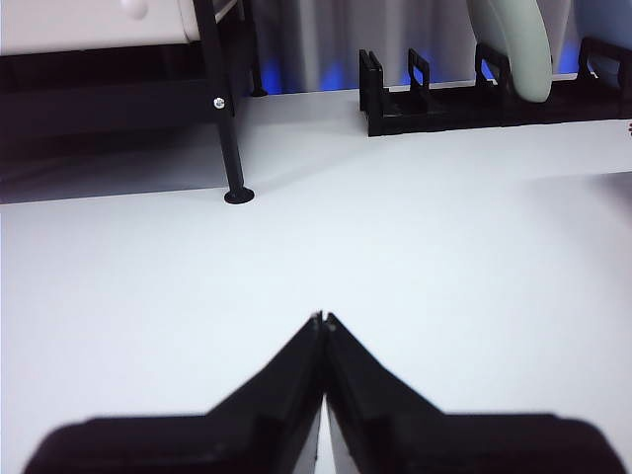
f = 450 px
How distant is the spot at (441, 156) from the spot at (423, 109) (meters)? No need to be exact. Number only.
0.10
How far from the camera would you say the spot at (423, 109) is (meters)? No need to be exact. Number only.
0.56
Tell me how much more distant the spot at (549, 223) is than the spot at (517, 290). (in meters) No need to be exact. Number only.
0.06
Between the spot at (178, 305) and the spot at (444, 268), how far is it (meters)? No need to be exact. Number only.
0.19
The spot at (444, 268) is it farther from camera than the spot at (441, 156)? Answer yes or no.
no
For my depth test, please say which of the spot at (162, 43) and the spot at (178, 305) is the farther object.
spot at (162, 43)
